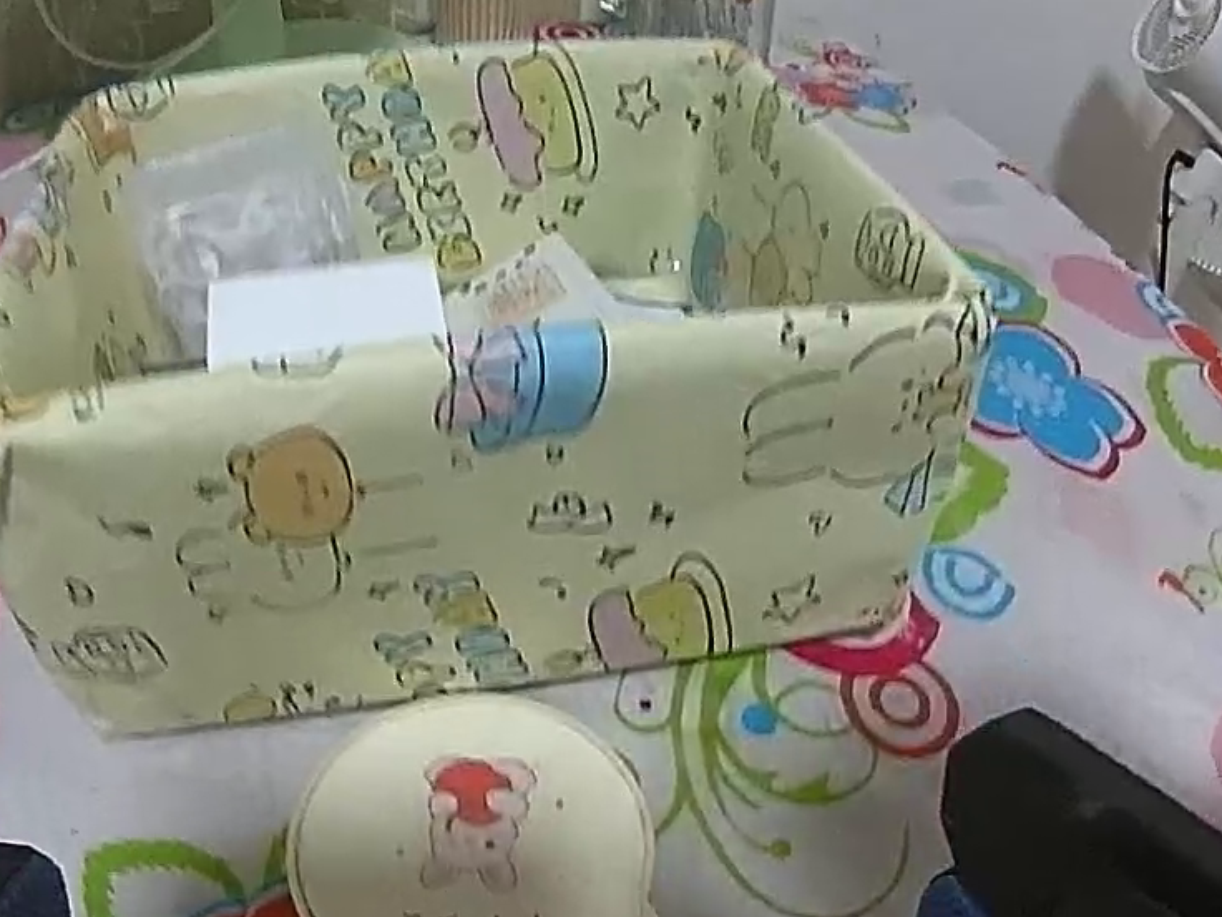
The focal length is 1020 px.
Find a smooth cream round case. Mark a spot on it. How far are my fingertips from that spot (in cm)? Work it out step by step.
Where the fingertips would meet: pixel (481, 829), depth ≈ 13.1 cm
Smooth cream round case: pixel (469, 823), depth ≈ 20.2 cm
Ahead = object depth - fingertip depth = 20.2 - 13.1 = 7.1 cm
Right of the fingertips ≈ -0.3 cm
Down from the fingertips ≈ 1.8 cm
Straight-line distance = √(ahead² + right² + down²) = √(7.1² + (-0.3)² + 1.8²) = 7.3 cm
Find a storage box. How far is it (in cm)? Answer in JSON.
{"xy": [505, 507], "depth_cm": 18.0}
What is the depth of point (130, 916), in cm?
19.7
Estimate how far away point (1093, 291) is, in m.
0.358
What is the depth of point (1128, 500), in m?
0.274
